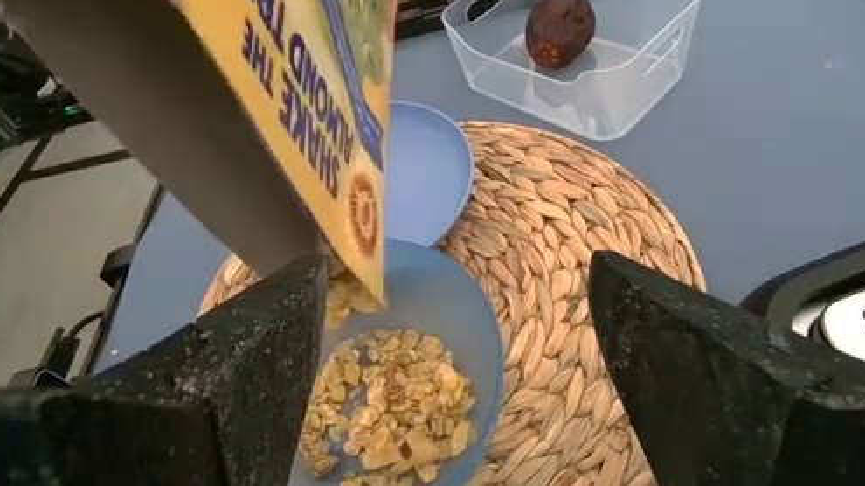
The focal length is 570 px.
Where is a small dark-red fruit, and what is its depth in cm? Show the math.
Position in the image: (560, 28)
Endpoints: (526, 46), (593, 12)
Span in pixels = √((593 - 526)² + (46 - 12)²) = 75 px
True span ≈ 6.9 cm
Depth = focal length · true span / span in pixels = 570 · 6.9 / 75 = 52.4 cm
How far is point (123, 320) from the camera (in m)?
0.477
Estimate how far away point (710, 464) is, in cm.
7.1
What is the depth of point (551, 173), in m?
0.448
